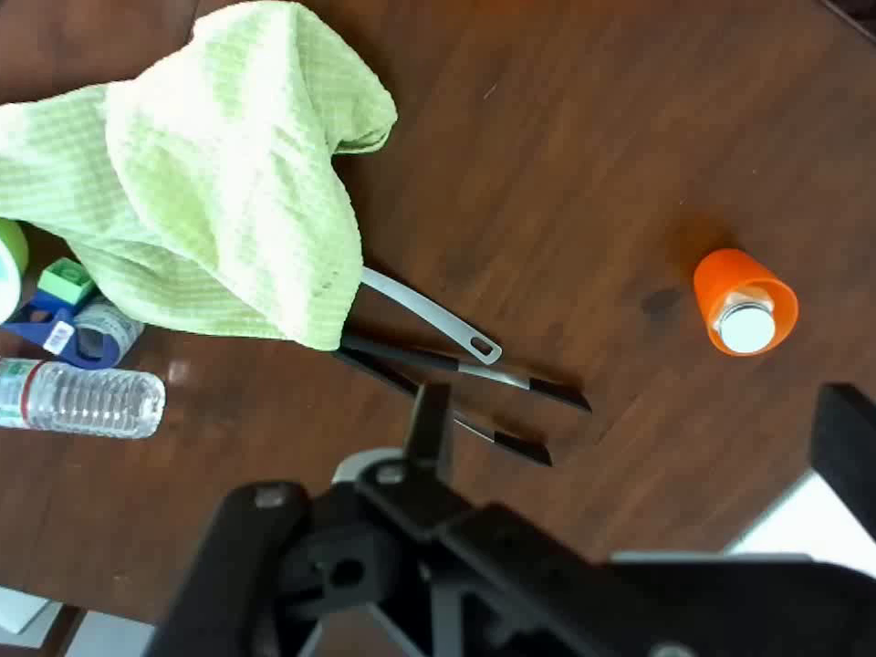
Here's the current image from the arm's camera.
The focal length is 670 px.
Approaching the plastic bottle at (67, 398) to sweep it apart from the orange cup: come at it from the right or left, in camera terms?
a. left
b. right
b
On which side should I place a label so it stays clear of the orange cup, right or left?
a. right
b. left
b
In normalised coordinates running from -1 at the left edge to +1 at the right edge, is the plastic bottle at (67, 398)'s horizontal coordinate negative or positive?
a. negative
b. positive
a
